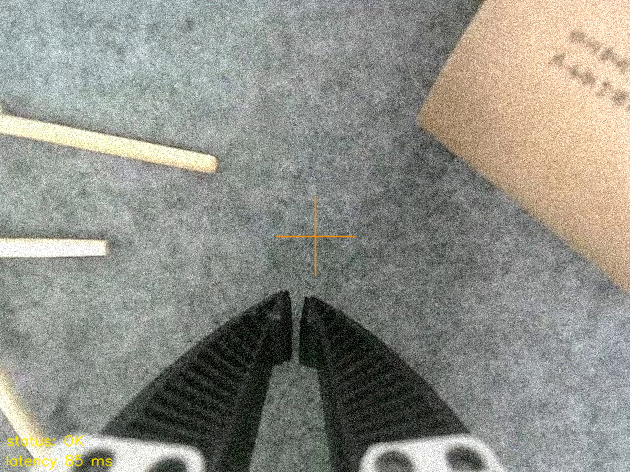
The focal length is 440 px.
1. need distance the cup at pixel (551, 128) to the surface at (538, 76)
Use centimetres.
approx. 1 cm
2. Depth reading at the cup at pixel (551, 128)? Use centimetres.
approx. 9 cm
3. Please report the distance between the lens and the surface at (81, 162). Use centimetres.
approx. 14 cm
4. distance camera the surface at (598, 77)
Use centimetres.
approx. 8 cm
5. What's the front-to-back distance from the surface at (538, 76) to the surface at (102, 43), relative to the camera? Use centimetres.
approx. 5 cm
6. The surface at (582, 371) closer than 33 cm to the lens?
yes
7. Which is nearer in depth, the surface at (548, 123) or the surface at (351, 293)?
the surface at (548, 123)
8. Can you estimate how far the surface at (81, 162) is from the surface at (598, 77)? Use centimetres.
approx. 14 cm
